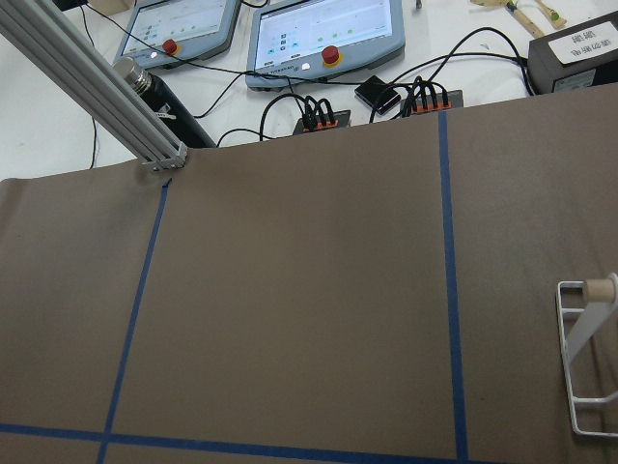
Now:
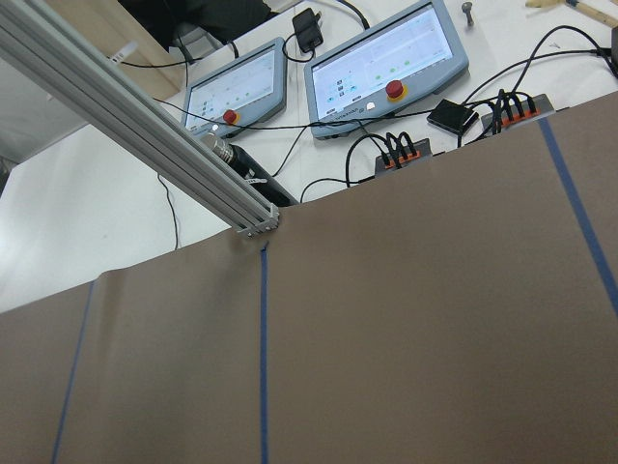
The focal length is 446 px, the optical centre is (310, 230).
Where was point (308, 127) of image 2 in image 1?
[243, 74]
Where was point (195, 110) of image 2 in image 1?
[138, 33]
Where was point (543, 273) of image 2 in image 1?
[401, 252]
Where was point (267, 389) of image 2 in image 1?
[139, 317]
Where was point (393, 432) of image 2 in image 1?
[239, 372]
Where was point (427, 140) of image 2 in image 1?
[348, 112]
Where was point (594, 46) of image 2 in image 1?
[515, 54]
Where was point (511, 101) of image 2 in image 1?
[427, 90]
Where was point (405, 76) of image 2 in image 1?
[344, 44]
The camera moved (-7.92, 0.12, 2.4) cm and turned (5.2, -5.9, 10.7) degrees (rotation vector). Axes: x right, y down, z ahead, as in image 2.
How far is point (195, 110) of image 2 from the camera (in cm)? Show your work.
Match in image 1: (138, 33)
Lens distortion: small
With the camera's turn undone = (138, 33) rotated by (-5.2, 5.9, -10.7) degrees = (166, 114)
Disparity in x = 166 - 195 = -29 px
Pixels from centre = 166 - 310 = -144 px
Depth = (focal length × move right - pixels from centre × move ahead) / disparity = (446 × (-7.92) - (-144) × 2.4) / (-29) = (-3532.32 - (-345.6)) / (-29) = -3186.72 / (-29) = 109.9 cm
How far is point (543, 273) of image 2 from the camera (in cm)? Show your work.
Match in image 1: (401, 252)
Lens distortion: small
With the camera's turn undone = (401, 252) rotated by (-5.2, 5.9, -10.7) degrees = (457, 271)
Disparity in x = 457 - 543 = -86 px
Pixels from centre = 457 - 310 = 147 px
Depth = (focal length × move right - pixels from centre × move ahead) / disparity = (446 × (-7.92) - 147 × 2.4) / (-86) = (-3532.32 - 352.8) / (-86) = -3885.12 / (-86) = 45.2 cm
